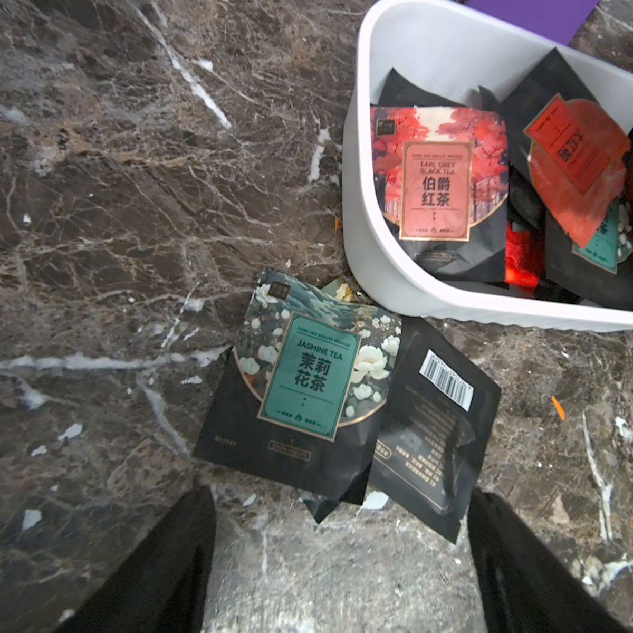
Prompt: 10 centimetres forward along the gripper axis — would that still leave it short of the storage box @ <452, 49>?
Response: yes

Prompt: Left of the end effector or right of it, where's the storage box @ <452, 49>?
Response: right

Prompt: In the wrist image, what vertical offset does the storage box @ <452, 49> have from the end effector's pointing axis? Roughly is fine. Say it as you would aloud.
Response: twelve centimetres up

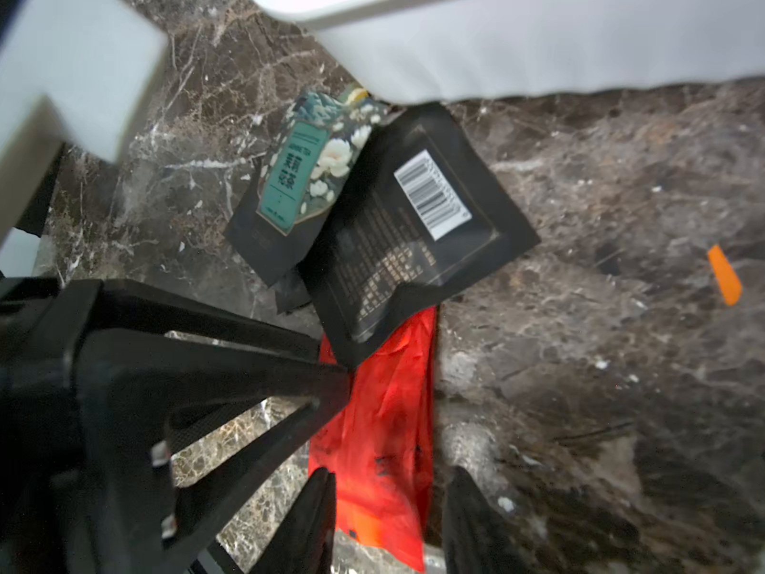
Prompt: 12 centimetres forward along the gripper axis — would that still leave it short of the white storage box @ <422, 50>?
Response: no

Prompt: Left of the end effector or right of it, where's the white storage box?
Response: right

Prompt: In the wrist image, what vertical offset does the white storage box have from the end effector's pointing axis? Roughly is fine. Say it as you would aloud.
Response: eleven centimetres up

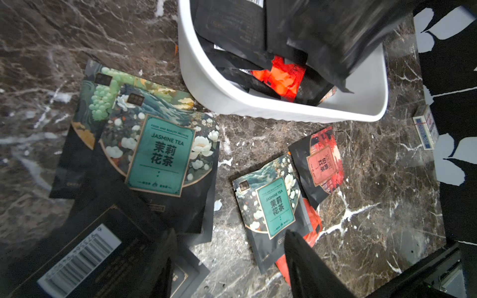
Prompt: 3 centimetres forward along the gripper axis — would that still leave it short of the green-faced tea bag @ <267, 189>?
Response: yes

Prompt: Left of the end effector or right of it, where's the green-faced tea bag @ <267, 189>?
Response: right

